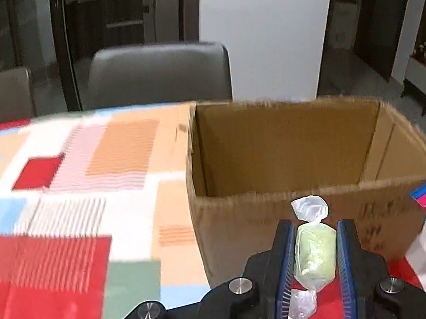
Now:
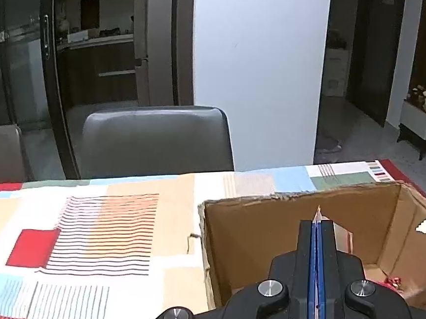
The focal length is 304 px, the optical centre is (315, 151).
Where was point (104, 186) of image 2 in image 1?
[108, 115]
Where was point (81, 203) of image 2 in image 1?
[85, 131]
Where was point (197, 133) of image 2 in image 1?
[199, 66]
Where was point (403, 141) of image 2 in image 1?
[407, 97]
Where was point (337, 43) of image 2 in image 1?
out of view
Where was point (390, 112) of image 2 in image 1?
[396, 67]
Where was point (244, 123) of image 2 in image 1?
[247, 67]
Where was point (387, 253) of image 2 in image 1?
[367, 173]
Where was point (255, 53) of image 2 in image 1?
[261, 0]
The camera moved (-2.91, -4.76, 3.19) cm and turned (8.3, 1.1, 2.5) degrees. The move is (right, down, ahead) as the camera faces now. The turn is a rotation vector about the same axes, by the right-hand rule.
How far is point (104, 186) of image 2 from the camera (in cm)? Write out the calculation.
Same point in image 1: (108, 115)
Lens distortion: too large to triangulate
Depth ≈ 50.1 cm
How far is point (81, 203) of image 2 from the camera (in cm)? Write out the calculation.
Same point in image 1: (85, 131)
Lens distortion: too large to triangulate
Depth ≈ 44.4 cm
